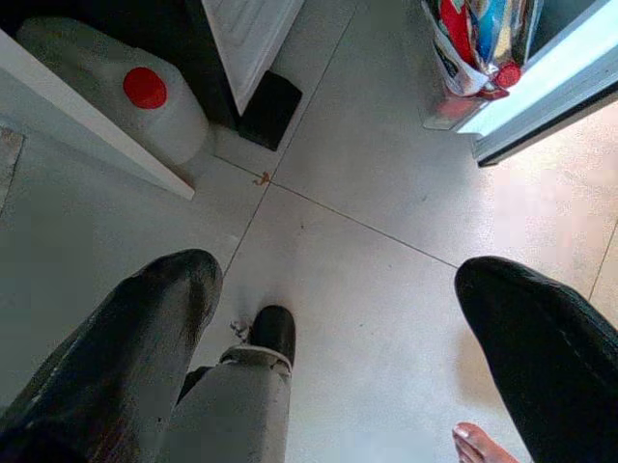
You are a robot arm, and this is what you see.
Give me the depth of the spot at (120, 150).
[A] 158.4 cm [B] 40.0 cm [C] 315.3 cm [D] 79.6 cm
B
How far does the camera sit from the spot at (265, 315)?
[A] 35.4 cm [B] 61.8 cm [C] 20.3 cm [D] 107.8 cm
B
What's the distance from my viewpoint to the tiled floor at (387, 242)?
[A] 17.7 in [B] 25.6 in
B
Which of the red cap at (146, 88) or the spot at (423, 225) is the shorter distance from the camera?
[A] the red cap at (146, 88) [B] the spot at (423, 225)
A
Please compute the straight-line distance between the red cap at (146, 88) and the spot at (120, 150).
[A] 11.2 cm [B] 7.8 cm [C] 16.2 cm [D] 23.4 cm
B
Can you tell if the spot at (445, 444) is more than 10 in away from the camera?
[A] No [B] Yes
B
